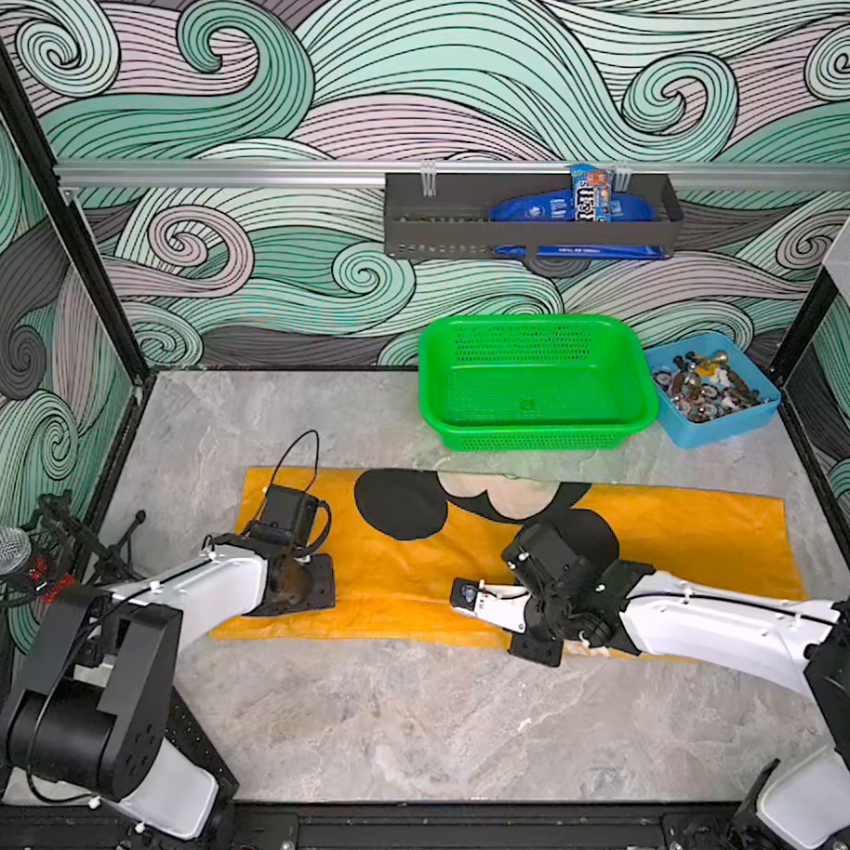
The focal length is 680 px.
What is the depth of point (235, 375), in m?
1.229
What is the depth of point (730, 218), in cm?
105.1
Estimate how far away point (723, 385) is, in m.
1.207
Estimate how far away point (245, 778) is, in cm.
80.2
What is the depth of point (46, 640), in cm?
47.2
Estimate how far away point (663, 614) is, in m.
0.583
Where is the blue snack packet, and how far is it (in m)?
(592, 195), 0.915 m
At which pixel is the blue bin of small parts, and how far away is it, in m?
(709, 389), 1.199 m
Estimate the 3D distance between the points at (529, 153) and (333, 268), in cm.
36.2
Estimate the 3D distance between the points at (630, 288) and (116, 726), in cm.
99.8
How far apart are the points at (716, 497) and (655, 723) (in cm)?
37.6
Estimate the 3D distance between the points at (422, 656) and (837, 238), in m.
0.818
